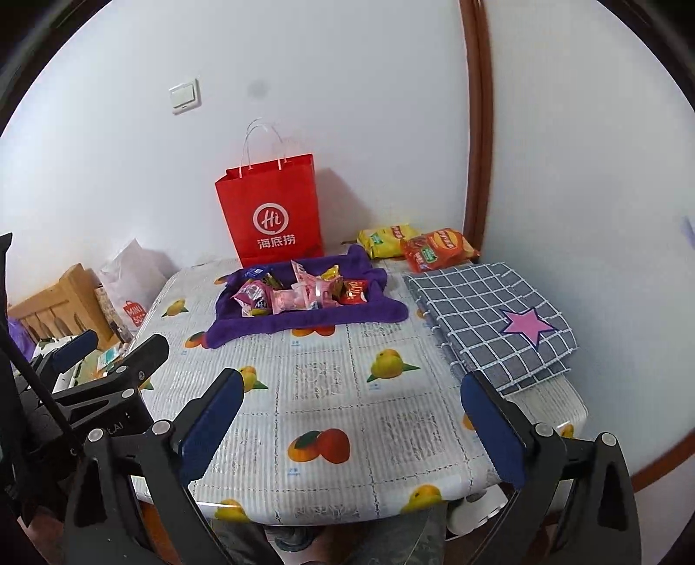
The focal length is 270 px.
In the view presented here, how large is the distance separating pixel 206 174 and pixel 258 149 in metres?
0.168

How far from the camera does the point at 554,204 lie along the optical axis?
1.455 feet

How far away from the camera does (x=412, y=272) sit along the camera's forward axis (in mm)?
646

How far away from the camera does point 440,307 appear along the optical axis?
0.480m

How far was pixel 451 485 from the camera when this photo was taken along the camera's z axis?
255mm

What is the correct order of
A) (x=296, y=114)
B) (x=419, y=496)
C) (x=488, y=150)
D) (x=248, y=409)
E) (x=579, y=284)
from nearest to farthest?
1. (x=419, y=496)
2. (x=248, y=409)
3. (x=579, y=284)
4. (x=296, y=114)
5. (x=488, y=150)

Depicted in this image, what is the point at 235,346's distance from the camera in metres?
0.478

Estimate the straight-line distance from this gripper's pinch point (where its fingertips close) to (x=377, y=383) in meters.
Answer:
0.285

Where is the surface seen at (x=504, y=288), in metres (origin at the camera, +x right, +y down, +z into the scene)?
(0.334, -0.018, 0.526)

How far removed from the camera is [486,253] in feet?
2.589

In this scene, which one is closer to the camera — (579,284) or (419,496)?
(419,496)

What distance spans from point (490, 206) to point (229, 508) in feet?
3.048

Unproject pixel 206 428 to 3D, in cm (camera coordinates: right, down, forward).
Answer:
(-5.1, 4.6, 7.4)

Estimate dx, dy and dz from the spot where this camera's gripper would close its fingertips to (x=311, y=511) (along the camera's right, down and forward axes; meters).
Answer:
(-0.052, 0.224, 0.114)

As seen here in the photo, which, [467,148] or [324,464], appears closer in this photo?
[324,464]

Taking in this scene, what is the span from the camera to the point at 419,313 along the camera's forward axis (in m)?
0.518

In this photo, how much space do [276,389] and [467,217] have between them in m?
0.757

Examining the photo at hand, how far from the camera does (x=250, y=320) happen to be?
487 mm

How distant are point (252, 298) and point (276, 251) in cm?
20.7

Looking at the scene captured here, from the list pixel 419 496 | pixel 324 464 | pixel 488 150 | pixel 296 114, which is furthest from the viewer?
pixel 488 150

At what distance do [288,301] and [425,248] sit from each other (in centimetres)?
35.1

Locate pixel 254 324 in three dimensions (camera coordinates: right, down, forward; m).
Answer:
(-0.191, 0.055, 0.489)

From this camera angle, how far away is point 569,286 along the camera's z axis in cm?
44.5

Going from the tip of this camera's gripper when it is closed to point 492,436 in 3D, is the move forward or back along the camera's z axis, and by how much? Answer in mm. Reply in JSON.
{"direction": "back", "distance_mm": 50}

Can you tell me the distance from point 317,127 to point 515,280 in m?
0.617

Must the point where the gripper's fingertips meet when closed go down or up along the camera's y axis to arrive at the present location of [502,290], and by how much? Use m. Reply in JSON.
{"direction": "up", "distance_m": 0.049}
